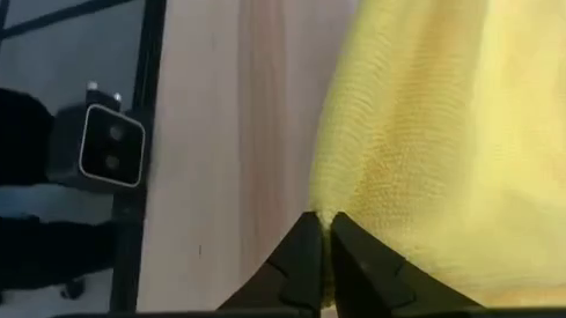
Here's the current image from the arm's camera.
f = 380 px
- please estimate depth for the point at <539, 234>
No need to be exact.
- Around 16 cm.
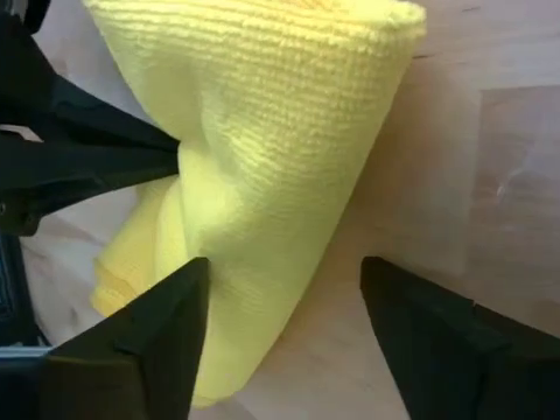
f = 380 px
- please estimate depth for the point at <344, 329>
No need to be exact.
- Around 11 cm.
